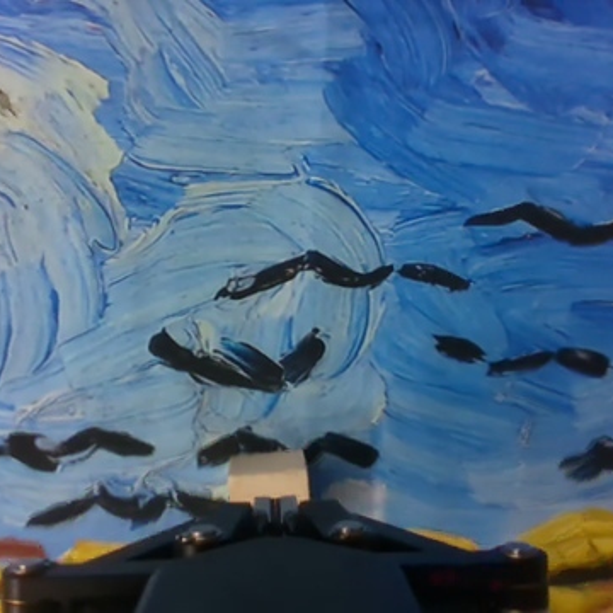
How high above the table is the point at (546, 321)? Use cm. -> It's 0.0 centimeters up.
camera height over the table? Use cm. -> It's 31.0 centimeters up.
